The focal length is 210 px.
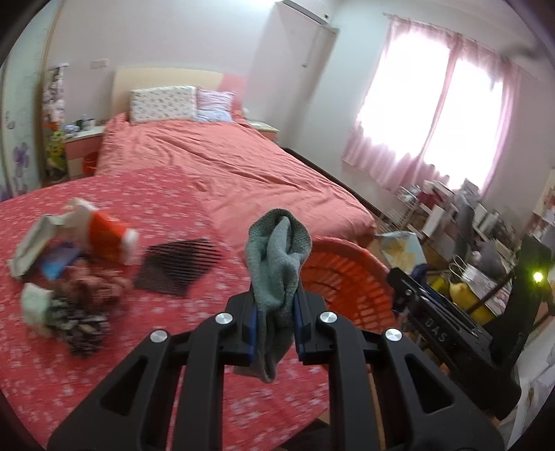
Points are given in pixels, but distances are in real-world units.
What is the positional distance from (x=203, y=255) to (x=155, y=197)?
176mm

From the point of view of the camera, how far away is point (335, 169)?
2.706 metres

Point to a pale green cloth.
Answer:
(35,302)

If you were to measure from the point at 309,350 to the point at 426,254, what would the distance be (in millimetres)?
1975

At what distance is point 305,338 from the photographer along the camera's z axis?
2.80 inches

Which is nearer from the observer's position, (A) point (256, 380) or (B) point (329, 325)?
(B) point (329, 325)

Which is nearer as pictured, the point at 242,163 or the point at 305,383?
the point at 305,383

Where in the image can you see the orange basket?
(347,278)

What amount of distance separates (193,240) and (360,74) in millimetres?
2905

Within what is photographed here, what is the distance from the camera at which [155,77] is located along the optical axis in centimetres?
140.1

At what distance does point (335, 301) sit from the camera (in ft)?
1.593

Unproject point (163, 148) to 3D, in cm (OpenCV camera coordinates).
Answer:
(-71.2, -49.4, 114.2)

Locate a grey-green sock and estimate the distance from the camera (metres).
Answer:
[276,257], 0.105 metres

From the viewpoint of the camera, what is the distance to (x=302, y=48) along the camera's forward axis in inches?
83.96

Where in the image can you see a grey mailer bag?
(30, 239)

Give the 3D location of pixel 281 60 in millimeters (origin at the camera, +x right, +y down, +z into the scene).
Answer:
(66, -2137, 2133)

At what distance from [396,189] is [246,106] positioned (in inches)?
79.09

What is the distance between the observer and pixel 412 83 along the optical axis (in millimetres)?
1574

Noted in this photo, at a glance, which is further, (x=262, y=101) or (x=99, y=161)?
(x=262, y=101)

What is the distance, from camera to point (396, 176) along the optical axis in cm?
200.3

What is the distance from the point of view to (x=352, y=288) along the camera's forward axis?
449 mm
